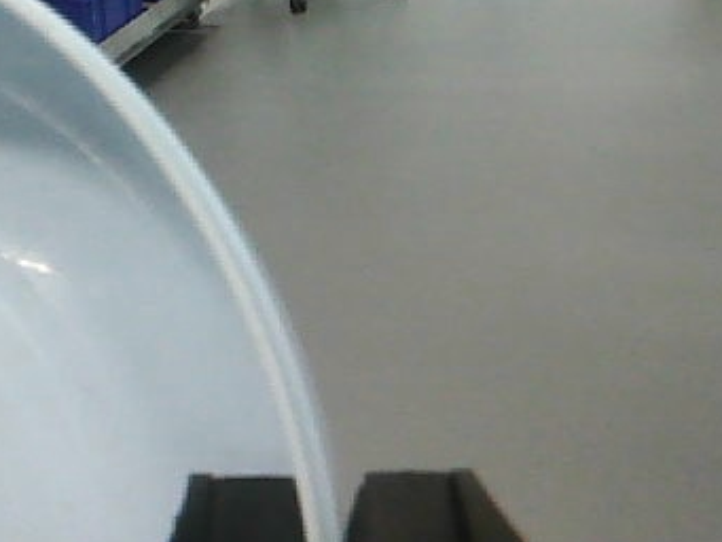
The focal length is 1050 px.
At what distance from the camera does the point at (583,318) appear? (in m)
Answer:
1.830 metres.
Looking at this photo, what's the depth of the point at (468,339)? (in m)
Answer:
1.814 metres.
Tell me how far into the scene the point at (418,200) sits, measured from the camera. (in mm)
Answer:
2256 millimetres.
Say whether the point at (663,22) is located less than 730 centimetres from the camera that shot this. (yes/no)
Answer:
Yes.
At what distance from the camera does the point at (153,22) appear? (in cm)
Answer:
307.0 centimetres.
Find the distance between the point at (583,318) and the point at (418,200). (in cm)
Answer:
55.2 centimetres.
